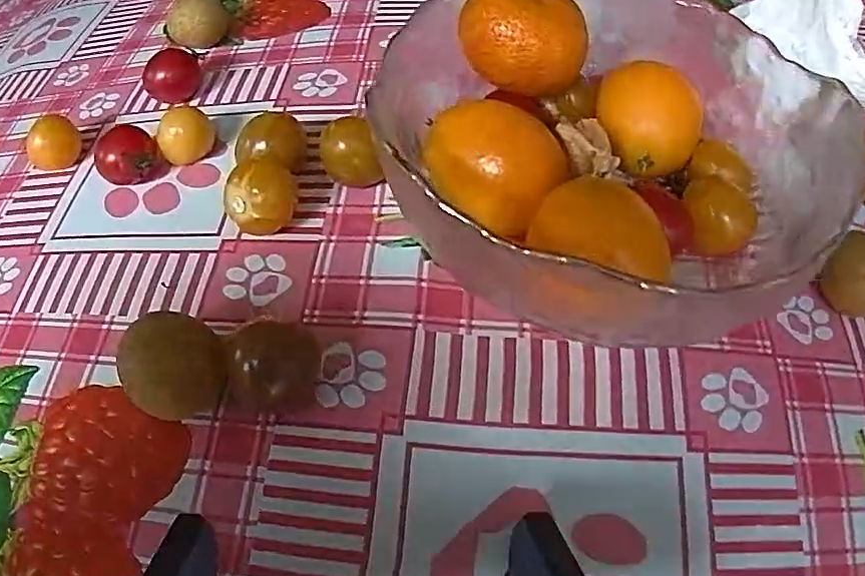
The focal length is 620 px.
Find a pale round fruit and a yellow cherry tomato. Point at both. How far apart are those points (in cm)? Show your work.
Pale round fruit: pixel (172, 359), depth ≈ 13.3 cm
Yellow cherry tomato: pixel (183, 137), depth ≈ 18.6 cm
Gap across the image ≈ 7.6 cm
Depth gap = 18.6 − 13.3 = 5.3 cm
Total distance = √(gap across the image² + depth gap²) = √(7.6² + 5.3²) = 9.3 cm
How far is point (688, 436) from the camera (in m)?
0.129
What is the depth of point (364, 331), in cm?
15.4
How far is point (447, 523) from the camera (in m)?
0.128
